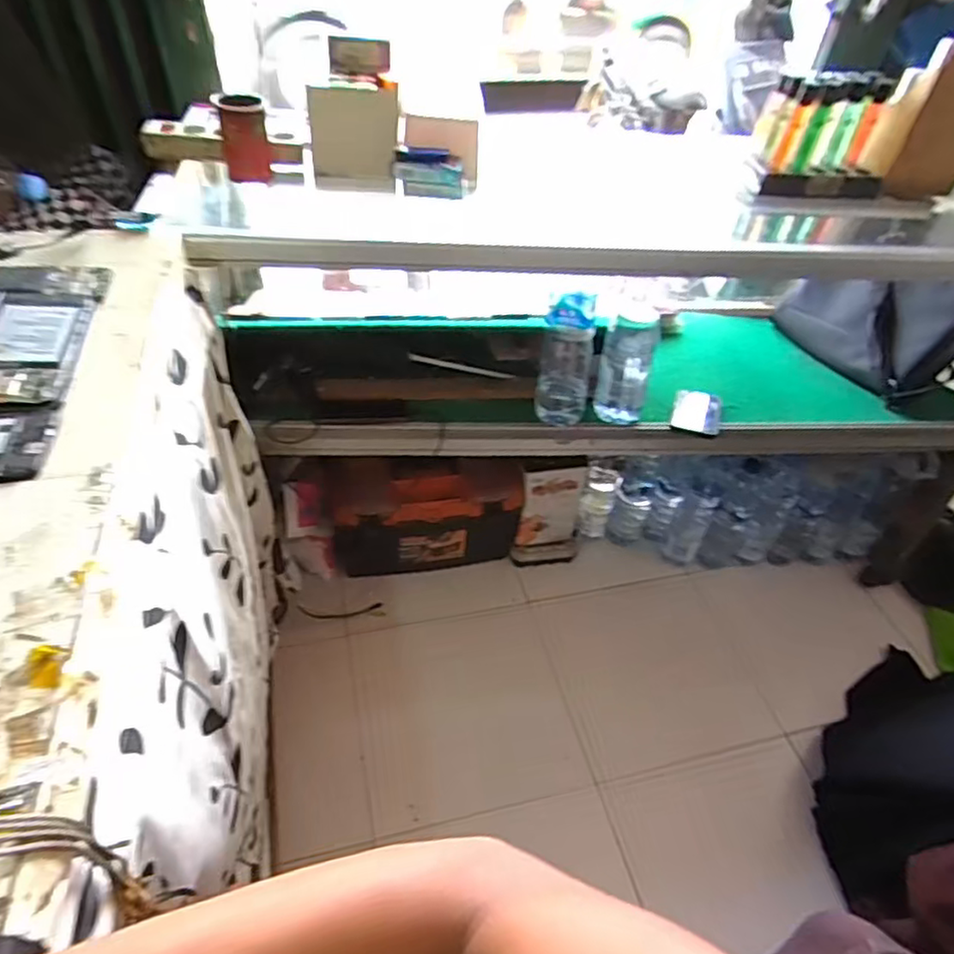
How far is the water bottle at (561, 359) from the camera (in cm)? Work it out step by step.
Edges: (575, 292), (557, 426)
Real span ≈ 23.8 cm
Span in the image = √((575 - 557)² + (426 - 292)²) = 135 px
Focal length ≈ 640 px
Distance from the camera = focal length × real span / span in the image = 640 × 23.8 / 135 = 112.8 cm
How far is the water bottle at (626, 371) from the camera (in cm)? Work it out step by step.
Edges: (640, 303), (611, 424)
Real span ≈ 22.5 cm
Span in the image = √((640 - 611)² + (424 - 303)²) = 124 px
Distance from the camera = focal length × real span / span in the image = 640 × 22.5 / 124 = 116.1 cm
